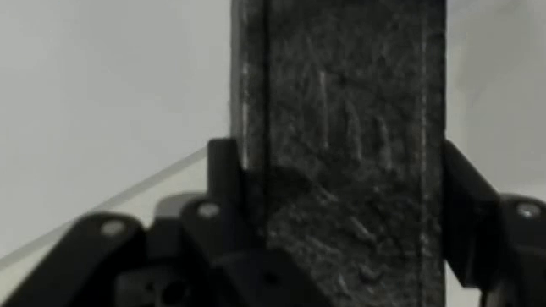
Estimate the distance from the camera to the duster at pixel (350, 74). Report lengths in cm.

14.7 centimeters

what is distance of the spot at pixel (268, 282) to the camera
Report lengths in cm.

9.7 centimeters

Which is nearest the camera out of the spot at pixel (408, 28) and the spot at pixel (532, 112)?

the spot at pixel (408, 28)

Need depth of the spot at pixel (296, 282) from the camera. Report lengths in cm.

9.7 centimeters

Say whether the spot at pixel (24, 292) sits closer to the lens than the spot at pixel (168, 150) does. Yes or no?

yes

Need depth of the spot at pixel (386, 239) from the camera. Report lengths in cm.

14.8 centimeters

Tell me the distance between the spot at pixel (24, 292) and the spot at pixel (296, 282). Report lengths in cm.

4.3 centimeters

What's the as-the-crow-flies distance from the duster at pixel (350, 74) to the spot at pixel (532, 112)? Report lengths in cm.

36.8 centimeters

